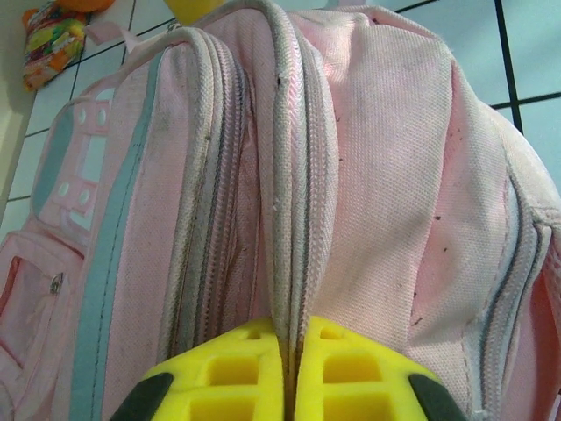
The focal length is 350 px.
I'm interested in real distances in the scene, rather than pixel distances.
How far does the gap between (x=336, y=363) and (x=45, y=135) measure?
0.555 m

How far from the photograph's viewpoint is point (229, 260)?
0.100 meters

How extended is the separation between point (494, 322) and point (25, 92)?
68.7 centimetres

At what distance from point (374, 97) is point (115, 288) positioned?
0.094m

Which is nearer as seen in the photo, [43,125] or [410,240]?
[410,240]

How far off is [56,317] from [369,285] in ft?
0.750

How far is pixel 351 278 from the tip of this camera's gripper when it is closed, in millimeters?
24

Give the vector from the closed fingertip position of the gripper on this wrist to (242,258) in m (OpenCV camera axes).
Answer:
(-0.012, -0.021, 0.007)

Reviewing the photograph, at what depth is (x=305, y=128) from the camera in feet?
0.288

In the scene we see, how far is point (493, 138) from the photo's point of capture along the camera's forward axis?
0.346ft

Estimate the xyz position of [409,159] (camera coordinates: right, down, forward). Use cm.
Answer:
(3.6, -1.5, 9.6)

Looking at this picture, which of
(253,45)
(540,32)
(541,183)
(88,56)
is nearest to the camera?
(253,45)

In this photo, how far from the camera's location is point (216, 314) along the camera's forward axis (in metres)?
0.097

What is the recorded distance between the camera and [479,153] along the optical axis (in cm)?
10.1

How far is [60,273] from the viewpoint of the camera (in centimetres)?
24.6

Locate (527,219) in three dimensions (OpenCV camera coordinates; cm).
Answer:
(7.8, 0.2, 10.8)

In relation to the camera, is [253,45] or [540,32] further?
[540,32]

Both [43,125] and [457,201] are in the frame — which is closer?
[457,201]

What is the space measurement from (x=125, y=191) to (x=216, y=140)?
3.6cm

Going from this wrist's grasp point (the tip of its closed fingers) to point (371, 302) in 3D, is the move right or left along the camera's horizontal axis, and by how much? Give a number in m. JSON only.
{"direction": "right", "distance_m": 0.023}

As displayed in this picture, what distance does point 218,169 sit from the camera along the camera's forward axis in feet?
0.316

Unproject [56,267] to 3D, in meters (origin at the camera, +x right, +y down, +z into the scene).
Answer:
(-0.162, 0.040, 0.250)

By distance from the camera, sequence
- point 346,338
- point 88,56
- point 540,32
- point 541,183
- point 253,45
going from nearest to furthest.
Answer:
point 346,338 → point 253,45 → point 541,183 → point 540,32 → point 88,56

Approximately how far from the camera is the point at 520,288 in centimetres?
10.6

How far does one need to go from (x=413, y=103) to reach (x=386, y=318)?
61mm

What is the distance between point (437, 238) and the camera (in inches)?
3.95

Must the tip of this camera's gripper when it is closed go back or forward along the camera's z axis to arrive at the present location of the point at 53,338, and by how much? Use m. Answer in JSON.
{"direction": "forward", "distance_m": 0.135}
